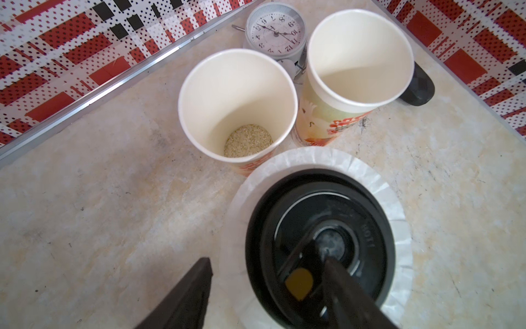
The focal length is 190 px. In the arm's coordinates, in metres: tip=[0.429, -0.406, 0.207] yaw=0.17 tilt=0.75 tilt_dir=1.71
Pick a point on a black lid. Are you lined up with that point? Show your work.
Black lid: at (321, 199)
Spot straight below the gripper: (266, 267)
Offset right in the picture ~ 0.031 m
Offset up in the picture ~ 0.032 m
Picture right, in the arm's axes = (cos(yaw), sin(yaw)) = (cos(0.17), sin(0.17)) = (0.986, 0.169)
Picture up, in the arm's axes = (-sin(yaw), cos(yaw)) = (-0.169, 0.986)
Move = offset right * picture right + offset up * picture up = 0.031 * (0.986, 0.169) + 0.032 * (-0.169, 0.986) = (0.025, 0.037) m
Target = tip + move = (0.429, -0.406) + (0.025, 0.037) = (0.454, -0.369) m
Length of the move = sqrt(0.025**2 + 0.037**2) = 0.045 m
Lined up (within 0.02 m)? 0.045 >= 0.02, so no
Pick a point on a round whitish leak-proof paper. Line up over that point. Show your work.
Round whitish leak-proof paper: at (313, 162)
Spot straight below the gripper: (266, 267)
Offset right in the picture ~ 0.032 m
Offset up in the picture ~ 0.056 m
Picture right, in the arm's axes = (cos(yaw), sin(yaw)) = (cos(0.17), sin(0.17)) = (0.986, 0.169)
Picture up, in the arm's axes = (-sin(yaw), cos(yaw)) = (-0.169, 0.986)
Move = offset right * picture right + offset up * picture up = 0.032 * (0.986, 0.169) + 0.056 * (-0.169, 0.986) = (0.022, 0.061) m
Target = tip + move = (0.429, -0.406) + (0.022, 0.061) = (0.451, -0.345) m
Length of the move = sqrt(0.022**2 + 0.061**2) = 0.065 m
Already lined up (within 0.02 m)? 0.065 >= 0.02, so no
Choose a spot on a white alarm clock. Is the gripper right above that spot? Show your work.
White alarm clock: at (274, 31)
Spot straight below the gripper: (266, 267)
Offset right in the picture ~ 0.019 m
Offset up in the picture ~ 0.307 m
Picture right, in the arm's axes = (cos(yaw), sin(yaw)) = (cos(0.17), sin(0.17)) = (0.986, 0.169)
Picture up, in the arm's axes = (-sin(yaw), cos(yaw)) = (-0.169, 0.986)
Move = offset right * picture right + offset up * picture up = 0.019 * (0.986, 0.169) + 0.307 * (-0.169, 0.986) = (-0.033, 0.306) m
Target = tip + move = (0.429, -0.406) + (-0.033, 0.306) = (0.396, -0.100) m
Length of the move = sqrt((-0.033)**2 + 0.306**2) = 0.308 m
Lined up (within 0.02 m)? 0.308 >= 0.02, so no
